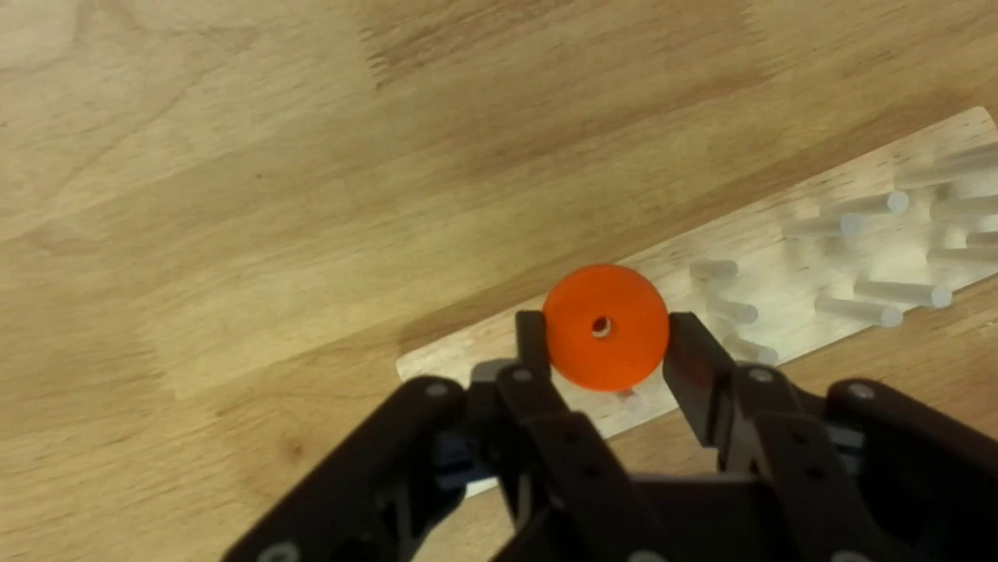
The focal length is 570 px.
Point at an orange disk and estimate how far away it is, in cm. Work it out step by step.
Pixel: (604, 305)
Endpoints: (598, 264), (615, 391)
Span in pixels = √((615 - 598)² + (391 - 264)²) = 128 px
Physical span ≈ 3.5 cm
Depth = focal length · physical span / span in pixels = 570 · 3.5 / 128 = 15.6 cm
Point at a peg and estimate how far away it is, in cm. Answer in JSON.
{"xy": [882, 314], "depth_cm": 16.8}
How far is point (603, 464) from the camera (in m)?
0.090
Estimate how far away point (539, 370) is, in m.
0.129
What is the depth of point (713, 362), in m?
0.134
